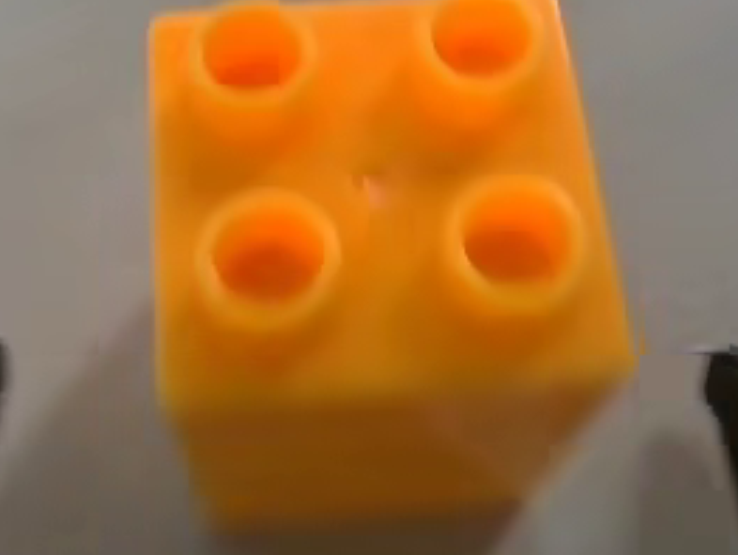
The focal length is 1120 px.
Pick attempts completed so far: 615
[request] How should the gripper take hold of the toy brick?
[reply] It should grasp the brick firmly by two opposite flat sides, keeping clear of the studs on top.
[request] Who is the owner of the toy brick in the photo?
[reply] The photo does not show who owns the brick, so I cannot tell.
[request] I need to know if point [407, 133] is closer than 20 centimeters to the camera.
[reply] yes
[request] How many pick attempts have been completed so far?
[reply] A total of 615 pick attempts have been completed so far.
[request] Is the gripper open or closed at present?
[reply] The gripper appears to be open, as its dark fingers are far apart at the left and right edges of the view.
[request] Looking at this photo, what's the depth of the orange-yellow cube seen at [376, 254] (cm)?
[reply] 8.4 centimeters
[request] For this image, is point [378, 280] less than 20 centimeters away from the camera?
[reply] yes
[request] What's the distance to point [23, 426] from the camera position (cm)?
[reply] 10.8 centimeters
